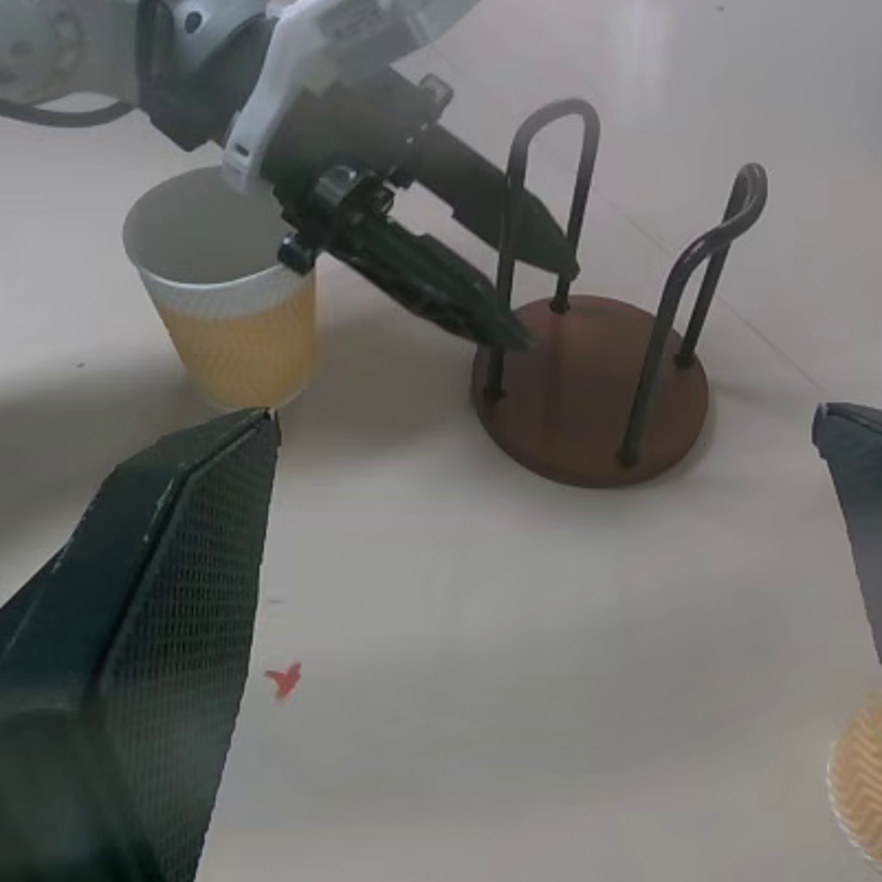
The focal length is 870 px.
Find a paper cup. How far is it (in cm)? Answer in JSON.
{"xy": [236, 298], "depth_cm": 31.6}
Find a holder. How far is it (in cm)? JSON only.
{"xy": [561, 408], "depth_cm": 38.0}
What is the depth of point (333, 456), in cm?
36.3
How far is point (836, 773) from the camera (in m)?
0.28
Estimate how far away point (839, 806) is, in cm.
28.1
